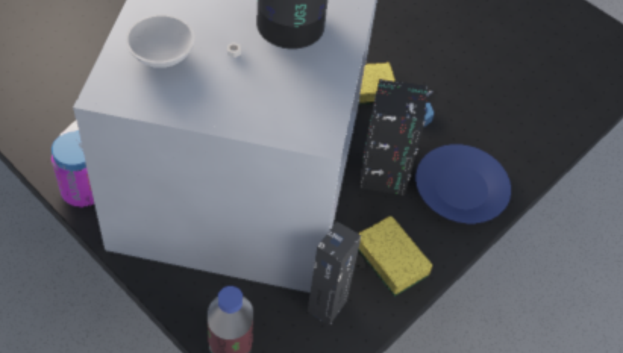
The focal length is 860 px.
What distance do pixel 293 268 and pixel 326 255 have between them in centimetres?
12.8

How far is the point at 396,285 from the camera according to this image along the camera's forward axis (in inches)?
47.57

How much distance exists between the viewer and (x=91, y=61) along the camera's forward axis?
144.9cm

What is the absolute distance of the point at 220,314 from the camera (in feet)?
3.50

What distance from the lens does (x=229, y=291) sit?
1.06 m

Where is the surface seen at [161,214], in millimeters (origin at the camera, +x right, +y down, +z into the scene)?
(-197, 49, 1133)

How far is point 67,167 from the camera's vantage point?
1.20 meters

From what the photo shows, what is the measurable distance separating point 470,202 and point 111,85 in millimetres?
600

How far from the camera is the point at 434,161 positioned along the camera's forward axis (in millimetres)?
1362

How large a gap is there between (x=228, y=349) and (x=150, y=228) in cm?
19.6

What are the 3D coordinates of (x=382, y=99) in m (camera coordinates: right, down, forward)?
(0.101, -0.109, 1.202)

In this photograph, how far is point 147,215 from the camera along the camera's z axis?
3.749 ft

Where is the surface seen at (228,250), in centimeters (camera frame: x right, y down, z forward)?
(-11.3, 10.1, 117.6)

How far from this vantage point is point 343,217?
4.275 feet

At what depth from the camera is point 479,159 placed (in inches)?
53.95
